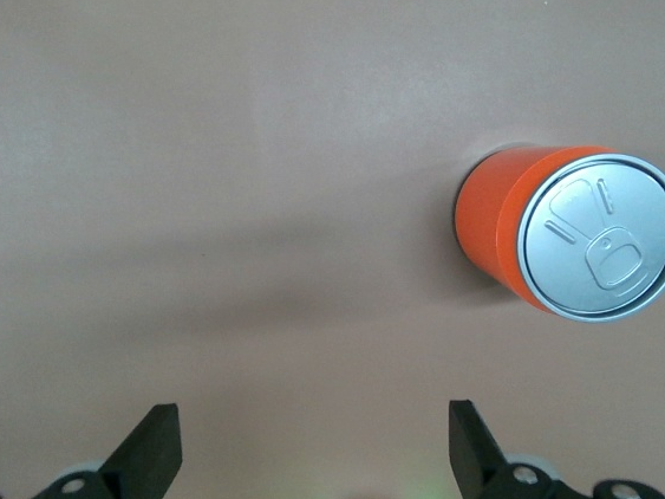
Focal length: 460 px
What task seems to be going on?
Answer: A gripper seems to be approaching a can, perhaps to pick it up.
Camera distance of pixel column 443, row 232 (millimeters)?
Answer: 633 mm
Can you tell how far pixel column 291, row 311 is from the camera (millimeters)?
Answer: 661 mm
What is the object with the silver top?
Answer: It is an orange can with a pull-tab lid.
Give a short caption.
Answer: An orange can stands on a plain surface near two black gripper fingers.
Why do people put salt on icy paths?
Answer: Salt lowers the freezing point of water, which helps melt the ice.
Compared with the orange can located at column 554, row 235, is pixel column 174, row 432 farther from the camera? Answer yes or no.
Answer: No
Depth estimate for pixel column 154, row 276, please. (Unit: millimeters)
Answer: 652 mm
